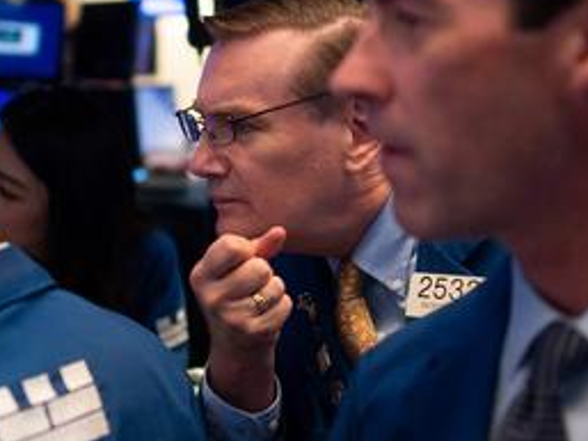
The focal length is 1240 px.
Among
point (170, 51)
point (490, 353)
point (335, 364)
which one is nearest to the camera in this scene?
point (490, 353)

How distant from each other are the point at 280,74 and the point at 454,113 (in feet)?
3.93

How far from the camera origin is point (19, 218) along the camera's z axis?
3.23 metres

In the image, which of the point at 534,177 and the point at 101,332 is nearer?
the point at 534,177

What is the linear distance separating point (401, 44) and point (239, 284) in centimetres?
77

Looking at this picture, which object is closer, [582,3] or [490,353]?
[582,3]

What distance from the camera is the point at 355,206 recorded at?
2047 mm

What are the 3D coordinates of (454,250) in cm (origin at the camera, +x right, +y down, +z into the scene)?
(24, 4, 189)

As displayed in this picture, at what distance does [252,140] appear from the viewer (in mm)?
2113

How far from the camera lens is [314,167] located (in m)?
2.07

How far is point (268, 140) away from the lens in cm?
211

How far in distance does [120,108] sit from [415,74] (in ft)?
18.6

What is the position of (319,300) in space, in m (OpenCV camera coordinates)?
(0.04, 0.13, 2.05)

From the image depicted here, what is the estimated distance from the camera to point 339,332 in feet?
6.43

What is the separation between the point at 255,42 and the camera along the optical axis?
2.15 meters

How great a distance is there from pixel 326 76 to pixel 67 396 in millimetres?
1069

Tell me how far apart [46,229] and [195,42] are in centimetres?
69

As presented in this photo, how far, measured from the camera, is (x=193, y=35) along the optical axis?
9.59ft

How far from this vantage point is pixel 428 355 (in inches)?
45.8

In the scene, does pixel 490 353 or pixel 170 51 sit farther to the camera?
pixel 170 51

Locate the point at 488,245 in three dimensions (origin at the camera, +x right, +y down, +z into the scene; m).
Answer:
(0.29, 0.04, 1.90)

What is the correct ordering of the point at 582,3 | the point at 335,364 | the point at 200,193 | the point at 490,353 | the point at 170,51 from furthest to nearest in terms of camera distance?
the point at 170,51, the point at 200,193, the point at 335,364, the point at 490,353, the point at 582,3

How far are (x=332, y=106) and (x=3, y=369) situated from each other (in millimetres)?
1075
